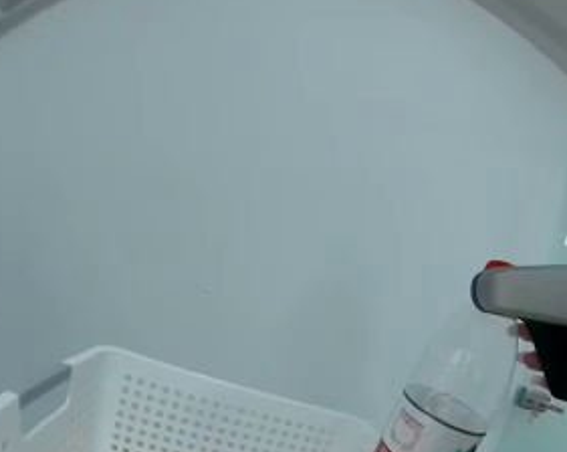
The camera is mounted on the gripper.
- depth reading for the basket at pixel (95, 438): 294 millimetres
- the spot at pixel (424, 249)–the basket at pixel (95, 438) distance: 942 millimetres
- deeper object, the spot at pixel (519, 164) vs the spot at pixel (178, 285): the spot at pixel (519, 164)
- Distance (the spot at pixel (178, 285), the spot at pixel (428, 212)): 793 millimetres
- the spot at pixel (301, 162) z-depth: 944 millimetres
